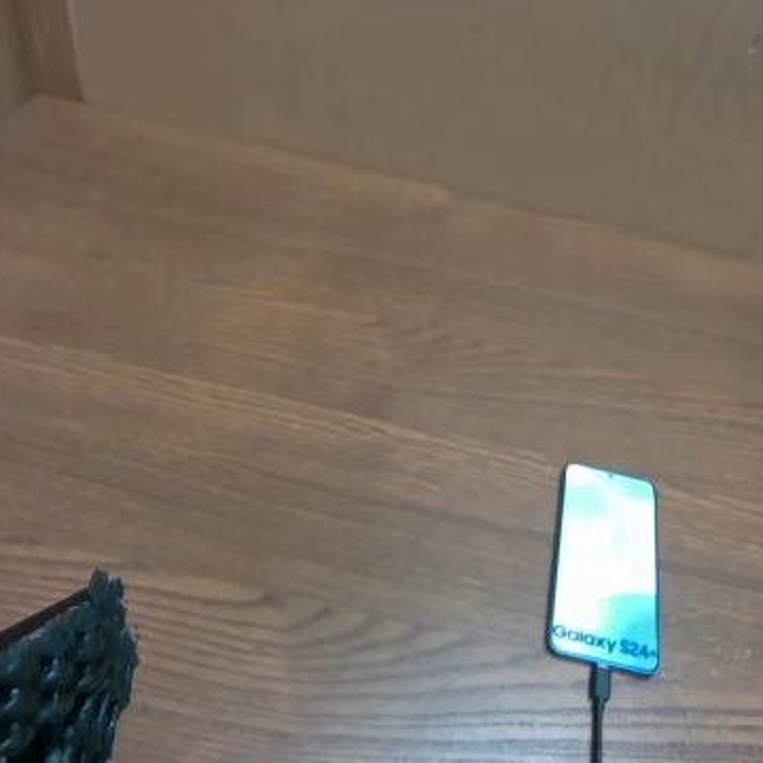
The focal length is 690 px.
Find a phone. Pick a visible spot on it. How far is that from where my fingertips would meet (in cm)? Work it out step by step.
Where the fingertips would meet: at (454, 626), depth ~ 9.5 cm
Phone: at (602, 596), depth ~ 47.6 cm
Ahead = object depth - fingertip depth = 47.6 - 9.5 = 38.1 cm
Right of the fingertips ~ 9.9 cm
Down from the fingertips ~ 11.4 cm
Distance = sqrt(ahead**2 + right**2 + down**2) = sqrt(38.1**2 + 9.9**2 + 11.4**2) = 41.0 cm
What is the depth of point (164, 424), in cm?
51.7
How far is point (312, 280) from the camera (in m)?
0.66
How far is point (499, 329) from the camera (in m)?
0.66
